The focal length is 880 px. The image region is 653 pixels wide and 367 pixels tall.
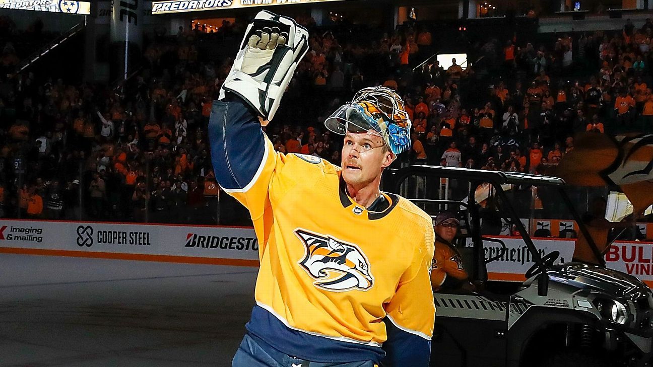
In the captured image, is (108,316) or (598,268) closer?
(598,268)

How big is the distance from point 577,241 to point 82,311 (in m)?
5.67

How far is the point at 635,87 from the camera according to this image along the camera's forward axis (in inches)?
669

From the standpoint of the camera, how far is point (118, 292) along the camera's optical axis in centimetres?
1165

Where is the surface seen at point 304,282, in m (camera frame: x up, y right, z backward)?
(-0.27, -0.06, -2.45)

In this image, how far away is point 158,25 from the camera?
27844 millimetres

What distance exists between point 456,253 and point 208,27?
28.6 meters

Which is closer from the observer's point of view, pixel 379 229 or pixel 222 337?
pixel 379 229

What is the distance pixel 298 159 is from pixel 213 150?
0.26m

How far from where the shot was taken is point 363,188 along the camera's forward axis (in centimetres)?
251

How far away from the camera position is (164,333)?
27.6ft

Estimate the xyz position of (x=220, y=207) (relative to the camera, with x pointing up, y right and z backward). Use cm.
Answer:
(-43, -191, -1595)

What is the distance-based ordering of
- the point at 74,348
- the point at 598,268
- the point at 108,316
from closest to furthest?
the point at 598,268, the point at 74,348, the point at 108,316

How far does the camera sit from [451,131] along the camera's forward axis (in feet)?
57.1

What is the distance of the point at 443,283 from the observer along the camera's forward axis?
5.69 metres

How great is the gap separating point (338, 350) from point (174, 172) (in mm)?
15929

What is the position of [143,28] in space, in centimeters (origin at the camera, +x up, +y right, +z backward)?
(504, -597, -2878)

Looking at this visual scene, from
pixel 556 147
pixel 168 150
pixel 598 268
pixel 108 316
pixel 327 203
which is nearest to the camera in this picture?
pixel 327 203

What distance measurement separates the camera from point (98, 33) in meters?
29.3

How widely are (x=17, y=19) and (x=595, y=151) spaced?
88.5ft

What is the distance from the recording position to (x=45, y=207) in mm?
17656

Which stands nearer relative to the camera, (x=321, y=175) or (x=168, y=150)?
(x=321, y=175)

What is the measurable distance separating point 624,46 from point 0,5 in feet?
72.5
